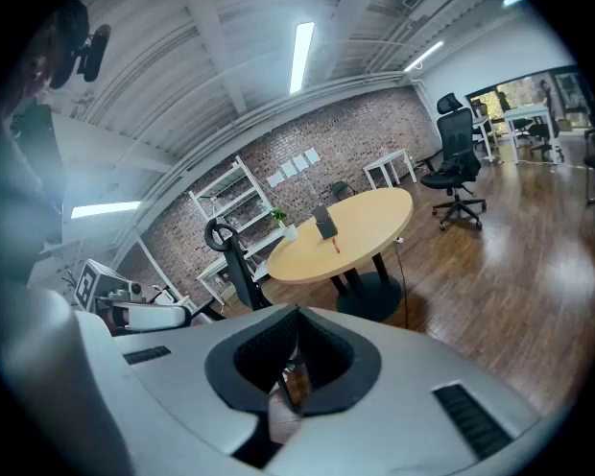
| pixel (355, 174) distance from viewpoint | 2.8 m |
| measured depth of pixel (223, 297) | 2.3 m |
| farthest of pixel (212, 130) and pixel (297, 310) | Pixel (212, 130) |
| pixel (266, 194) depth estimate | 2.7 m |
